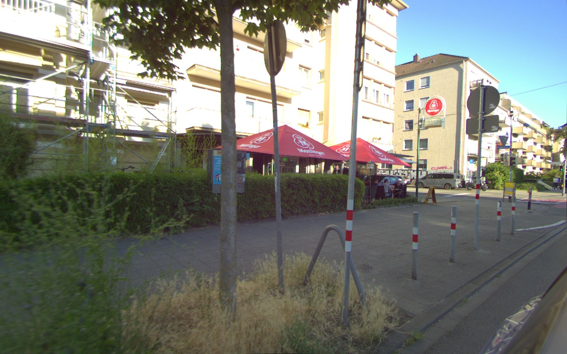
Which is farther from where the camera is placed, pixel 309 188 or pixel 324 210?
pixel 324 210

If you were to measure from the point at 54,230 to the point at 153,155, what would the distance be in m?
8.58

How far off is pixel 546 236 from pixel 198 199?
8.55 m

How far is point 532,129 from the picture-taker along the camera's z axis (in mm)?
57433

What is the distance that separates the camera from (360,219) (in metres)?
8.82

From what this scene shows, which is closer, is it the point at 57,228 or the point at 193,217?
the point at 57,228

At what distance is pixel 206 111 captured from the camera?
44.8 feet

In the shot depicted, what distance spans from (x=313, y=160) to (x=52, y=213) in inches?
636

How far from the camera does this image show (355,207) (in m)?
10.6

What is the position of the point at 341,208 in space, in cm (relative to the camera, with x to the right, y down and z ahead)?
(216, 115, 1017)

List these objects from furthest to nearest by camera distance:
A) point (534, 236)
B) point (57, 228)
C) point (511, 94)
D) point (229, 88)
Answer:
point (511, 94)
point (534, 236)
point (57, 228)
point (229, 88)

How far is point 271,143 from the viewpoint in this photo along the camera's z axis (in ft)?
32.7

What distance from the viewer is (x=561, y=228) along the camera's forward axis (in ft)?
29.0

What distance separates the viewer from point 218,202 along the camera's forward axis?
7.05 meters

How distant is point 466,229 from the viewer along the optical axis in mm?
7882

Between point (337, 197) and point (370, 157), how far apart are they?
11.5ft

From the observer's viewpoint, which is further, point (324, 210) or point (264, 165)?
point (264, 165)

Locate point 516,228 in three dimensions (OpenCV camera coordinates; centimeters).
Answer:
(674, 150, 836)

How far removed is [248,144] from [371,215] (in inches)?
191

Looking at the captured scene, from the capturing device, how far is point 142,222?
602 cm

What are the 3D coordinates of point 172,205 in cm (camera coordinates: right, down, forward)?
(-233, 67, 639)

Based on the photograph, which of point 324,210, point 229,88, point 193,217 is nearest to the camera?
point 229,88

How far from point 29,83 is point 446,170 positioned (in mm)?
37725
